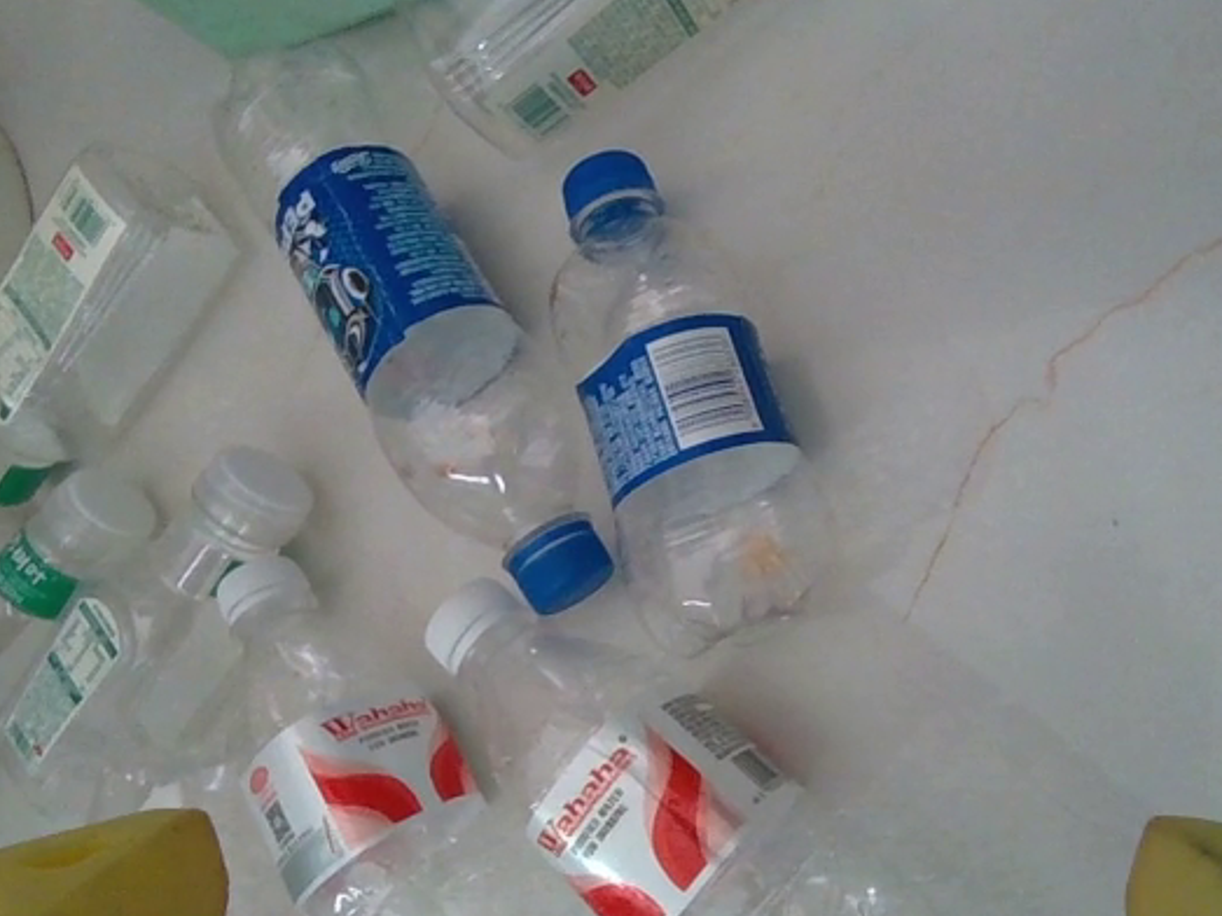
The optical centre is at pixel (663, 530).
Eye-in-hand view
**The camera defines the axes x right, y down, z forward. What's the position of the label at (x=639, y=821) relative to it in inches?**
(-0.3, 3.0, 9.5)

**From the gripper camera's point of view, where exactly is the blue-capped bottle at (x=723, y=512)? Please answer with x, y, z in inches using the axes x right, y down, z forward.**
(0.6, -0.2, 9.9)

